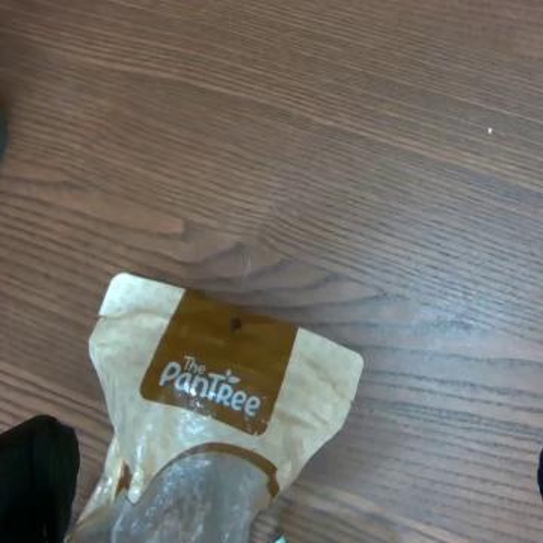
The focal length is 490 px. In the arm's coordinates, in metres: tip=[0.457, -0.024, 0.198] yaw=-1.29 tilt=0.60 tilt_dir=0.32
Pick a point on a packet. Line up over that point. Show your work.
Packet: pixel (230, 385)
Spot straight below the gripper: (309, 380)
Error right in the picture: about -0.041 m
Error up in the picture: about -0.002 m
Picture right, in the arm's axes = (cos(yaw), sin(yaw)) = (cos(-1.29), sin(-1.29)) = (0.277, -0.961)
Picture up, in the arm's axes = (-sin(yaw), cos(yaw)) = (0.961, 0.277)
Move = error right * picture right + error up * picture up = -0.041 * (0.277, -0.961) + (-0.002) * (0.961, 0.277) = (-0.013, 0.039) m
Target = tip + move = (0.457, -0.024) + (-0.013, 0.039) = (0.444, 0.015) m
Length of the move = sqrt((-0.013)^2 + 0.039^2) = 0.041 m
Lined up before moving (within 0.02 m)? 0.041 >= 0.02, so no
